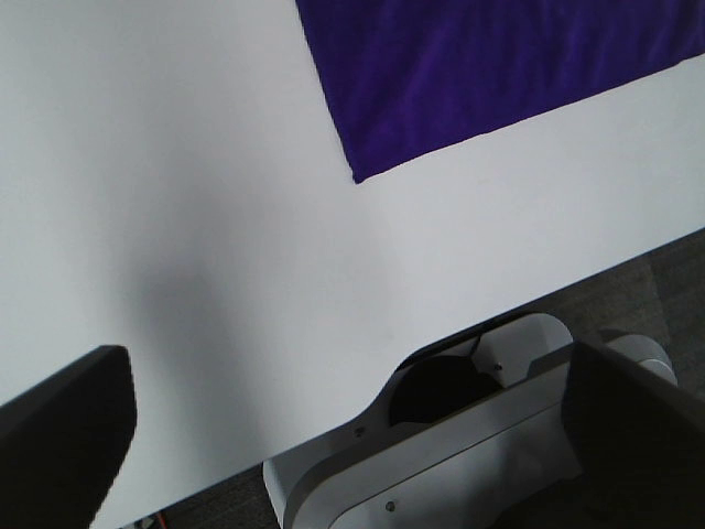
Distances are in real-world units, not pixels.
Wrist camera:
<question>Tell me how far it is between pixel <100, 173> and pixel <376, 194>.</question>
<answer>About 161 mm, straight-line.</answer>
<question>Pick the farther one: pixel <149, 109> or pixel <631, 385>.</question>
<answer>Probably pixel <149, 109>.</answer>
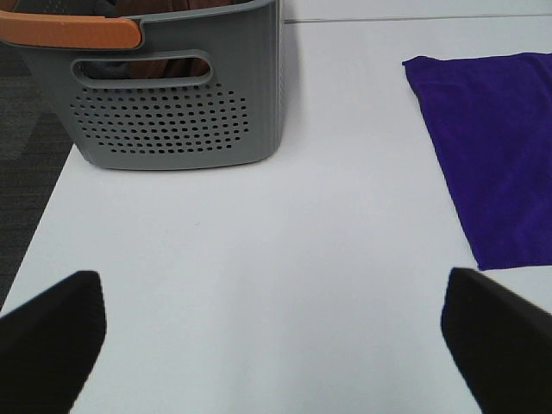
<question>Tell me how far it is between pixel <227, 197> and pixel <280, 219>.</question>
<answer>About 65 mm, straight-line.</answer>
<question>Pick the farther one: pixel <391, 114> or pixel <280, 219>.</question>
<answer>Probably pixel <391, 114>.</answer>
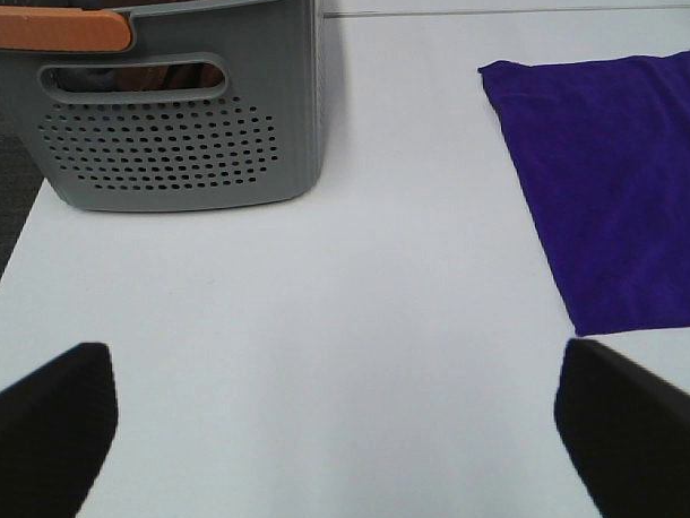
<question>Tell me how far it is between pixel <570, 79> and pixel <39, 115>.</question>
<answer>About 495 mm, straight-line.</answer>
<question>Pick the farther one: pixel <69, 508> or pixel <397, 154>.</question>
<answer>Probably pixel <397, 154>.</answer>
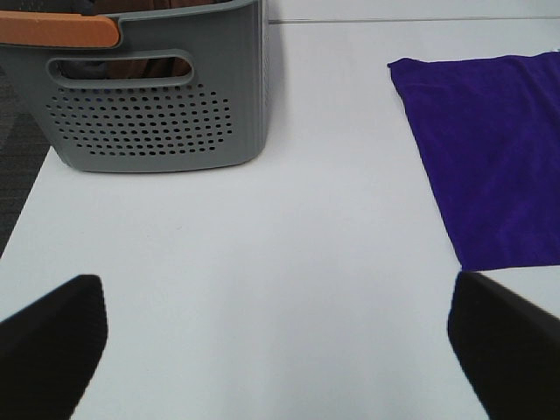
<question>Tell me how far it is between pixel <492, 217> and pixel <542, 184>.</question>
<answer>About 78 mm, straight-line.</answer>
<question>Pick the farther one: pixel <469, 140> or pixel <492, 217>.</question>
<answer>Probably pixel <469, 140>.</answer>
